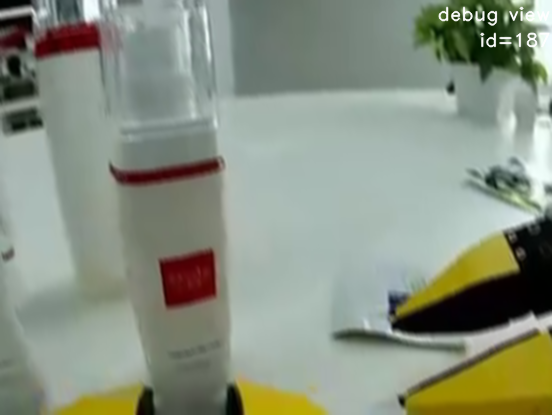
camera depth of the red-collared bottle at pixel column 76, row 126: 14.2 centimeters
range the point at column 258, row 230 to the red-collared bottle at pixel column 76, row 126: 14.0 centimeters
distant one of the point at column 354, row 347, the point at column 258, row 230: the point at column 258, row 230
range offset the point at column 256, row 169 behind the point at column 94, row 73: 24.3 centimeters
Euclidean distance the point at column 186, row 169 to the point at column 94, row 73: 8.6 centimeters
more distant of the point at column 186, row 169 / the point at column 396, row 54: the point at column 396, row 54
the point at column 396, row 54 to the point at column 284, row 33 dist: 110.2 centimeters
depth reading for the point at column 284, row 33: 308.5 centimeters
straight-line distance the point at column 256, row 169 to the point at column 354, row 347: 25.8 centimeters
